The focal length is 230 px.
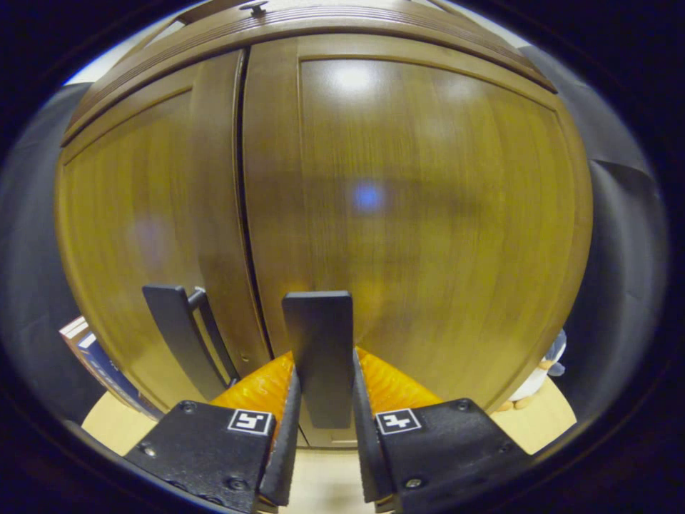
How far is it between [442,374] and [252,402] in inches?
6.51

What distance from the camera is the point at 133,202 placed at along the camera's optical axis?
0.356ft

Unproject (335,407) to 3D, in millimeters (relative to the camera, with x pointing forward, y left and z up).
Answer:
(123, 3, -115)

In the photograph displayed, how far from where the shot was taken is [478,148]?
0.102 meters

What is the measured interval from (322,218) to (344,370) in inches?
3.73

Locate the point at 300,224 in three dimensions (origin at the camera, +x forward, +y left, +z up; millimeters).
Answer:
(119, 22, 20)

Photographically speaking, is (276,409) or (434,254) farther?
(434,254)

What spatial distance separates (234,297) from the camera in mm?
136

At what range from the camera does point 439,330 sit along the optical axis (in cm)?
14.7

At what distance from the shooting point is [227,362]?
0.473 feet

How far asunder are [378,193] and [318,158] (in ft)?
0.121

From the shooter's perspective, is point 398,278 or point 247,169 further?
point 398,278

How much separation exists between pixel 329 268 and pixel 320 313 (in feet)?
0.111

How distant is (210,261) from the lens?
0.414 feet

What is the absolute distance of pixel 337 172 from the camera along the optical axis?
0.109 meters

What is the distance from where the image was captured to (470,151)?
0.104 metres

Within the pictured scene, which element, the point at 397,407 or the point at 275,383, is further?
the point at 275,383

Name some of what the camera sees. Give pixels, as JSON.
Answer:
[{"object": "small plush toy", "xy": [537, 380]}]
